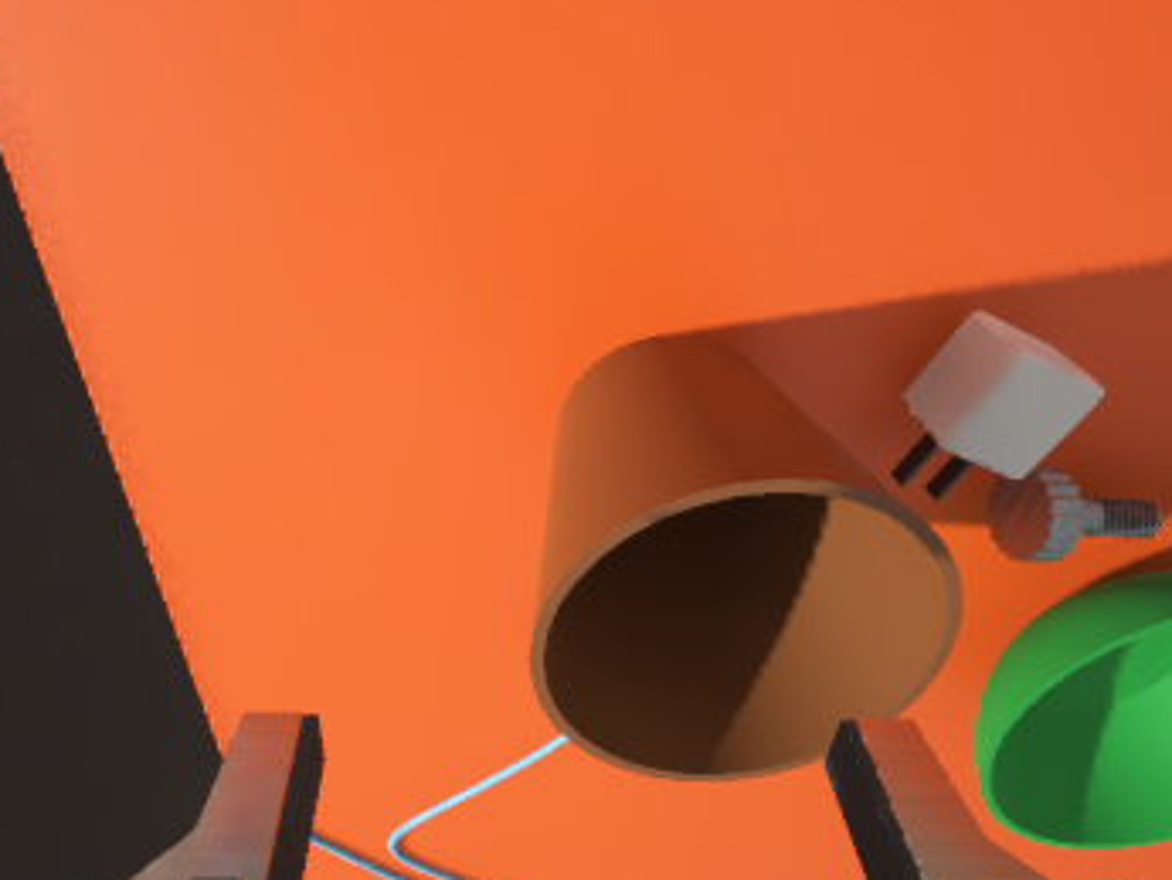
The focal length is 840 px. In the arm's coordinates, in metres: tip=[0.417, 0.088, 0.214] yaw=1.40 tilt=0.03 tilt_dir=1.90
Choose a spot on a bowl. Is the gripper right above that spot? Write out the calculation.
Bowl: pixel (1166, 708)
Spot straight below the gripper: (525, 349)
Gap right in the image ≈ 0.242 m
Gap up in the image ≈ -0.142 m
Image right, in the arm's axes = (cos(yaw), sin(yaw)) = (cos(1.40), sin(1.40)) = (0.170, 0.985)
Image up, in the arm's axes = (-sin(yaw), cos(yaw)) = (-0.985, 0.170)
Move = gap right × image right + gap up × image up = 0.242 × (0.170, 0.985) + (-0.142) × (-0.985, 0.170) = (0.181, 0.214) m
Goal = tip + move = (0.417, 0.088) + (0.181, 0.214) = (0.598, 0.302) m
Distance to move = √(0.181² + 0.214²) = 0.280 m
Lined up (within 0.02 m)? 0.280 ≥ 0.02, so no
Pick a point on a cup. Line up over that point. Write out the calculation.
Cup: pixel (725, 586)
Spot straight below the gripper: (525, 349)
Gap right in the image ≈ 0.056 m
Gap up in the image ≈ -0.056 m
Image right, in the arm's axes = (cos(yaw), sin(yaw)) = (cos(1.40), sin(1.40)) = (0.170, 0.985)
Image up, in the arm's axes = (-sin(yaw), cos(yaw)) = (-0.985, 0.170)
Move = gap right × image right + gap up × image up = 0.056 × (0.170, 0.985) + (-0.056) × (-0.985, 0.170) = (0.065, 0.046) m
Goal = tip + move = (0.417, 0.088) + (0.065, 0.046) = (0.482, 0.134) m
Distance to move = √(0.065² + 0.046²) = 0.080 m
Lined up before the move (within 0.02 m)? 0.080 ≥ 0.02, so no
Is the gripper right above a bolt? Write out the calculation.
Bolt: pixel (1058, 514)
Spot straight below the gripper: (525, 349)
Gap right in the image ≈ 0.151 m
Gap up in the image ≈ -0.038 m
Image right, in the arm's axes = (cos(yaw), sin(yaw)) = (cos(1.40), sin(1.40)) = (0.170, 0.985)
Image up, in the arm's axes = (-sin(yaw), cos(yaw)) = (-0.985, 0.170)
Move = gap right × image right + gap up × image up = 0.151 × (0.170, 0.985) + (-0.038) × (-0.985, 0.170) = (0.063, 0.142) m
Goal = tip + move = (0.417, 0.088) + (0.063, 0.142) = (0.480, 0.230) m
Distance to move = √(0.063² + 0.142²) = 0.155 m
Lined up (within 0.02 m)? 0.155 ≥ 0.02, so no
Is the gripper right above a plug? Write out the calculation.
Plug: pixel (993, 402)
Spot straight below the gripper: (525, 349)
Gap right in the image ≈ 0.117 m
Gap up in the image ≈ 0.000 m
Image right, in the arm's axes = (cos(yaw), sin(yaw)) = (cos(1.40), sin(1.40)) = (0.170, 0.985)
Image up, in the arm's axes = (-sin(yaw), cos(yaw)) = (-0.985, 0.170)
Move = gap right × image right + gap up × image up = 0.117 × (0.170, 0.985) + 0.000 × (-0.985, 0.170) = (0.020, 0.115) m
Goal = tip + move = (0.417, 0.088) + (0.020, 0.115) = (0.437, 0.203) m
Distance to move = √(0.020² + 0.115²) = 0.117 m
Lined up (within 0.02 m)? 0.117 ≥ 0.02, so no
